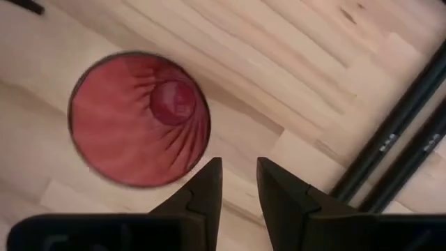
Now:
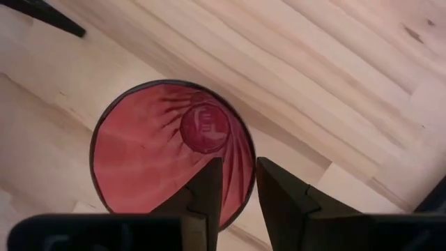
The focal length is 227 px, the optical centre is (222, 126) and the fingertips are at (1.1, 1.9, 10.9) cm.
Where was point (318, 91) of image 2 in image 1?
[270, 66]
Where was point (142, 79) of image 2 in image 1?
[107, 54]
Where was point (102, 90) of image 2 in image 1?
[66, 69]
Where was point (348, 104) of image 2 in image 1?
[296, 77]
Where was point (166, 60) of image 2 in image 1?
[128, 37]
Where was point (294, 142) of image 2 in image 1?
[252, 112]
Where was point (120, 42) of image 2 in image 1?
[80, 19]
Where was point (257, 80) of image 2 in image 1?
[216, 56]
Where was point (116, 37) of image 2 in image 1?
[76, 14]
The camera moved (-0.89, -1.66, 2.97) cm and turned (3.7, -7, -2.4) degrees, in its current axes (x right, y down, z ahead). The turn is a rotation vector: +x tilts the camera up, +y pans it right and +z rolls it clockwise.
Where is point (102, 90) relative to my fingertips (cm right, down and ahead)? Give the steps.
Same point in image 1: (66, 69)
Lens distortion: small
With the camera's turn undone = (66, 69) rotated by (-3.7, 7, 2.4) degrees = (108, 82)
Shift in y = 82 − 90 = -8 px, too small to triangulate
Depth ≈ 27.8 cm
Right of the camera = (x − centre x) × depth ÷ focal length = (102 − 222) × 27.8 ÷ 227 = -14.7 cm
Down from the camera = (y − centre y) × depth ÷ focal length = (90 − 126) × 27.8 ÷ 227 = -4.4 cm
Offset = (right, down, depth) − fingertips = (-14.7, -4.4, 27.8) − (1.1, 1.9, 10.9) = (-15.8, -6.3, 16.9) cm
Between the fingers? no
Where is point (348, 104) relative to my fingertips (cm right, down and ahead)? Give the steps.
Same point in image 1: (296, 77)
Lens distortion: small
With the camera's turn undone = (296, 77) rotated by (-3.7, 7, 2.4) degrees = (329, 94)
Shift in x = 329 − 348 = -19 px
Pixels from centre = 329 − 222 = 107 px
Depth = (focal length × move right − pixels from centre × move ahead) ÷ shift = (227 × (-0.89) − 107 × 2.97) ÷ (-19) = (-202.03 − 317.79) ÷ (-19) = -519.82 ÷ (-19) = 27.4 cm
Right of the camera = (x − centre x) × depth ÷ focal length = (348 − 222) × 27.4 ÷ 227 = 15.2 cm
Down from the camera = (y − centre y) × depth ÷ focal length = (104 − 126) × 27.4 ÷ 227 = -2.7 cm
Offset = (right, down, depth) − fingertips = (15.2, -2.7, 27.4) − (1.1, 1.9, 10.9) = (14.1, -4.6, 16.5) cm
Between the fingers? no
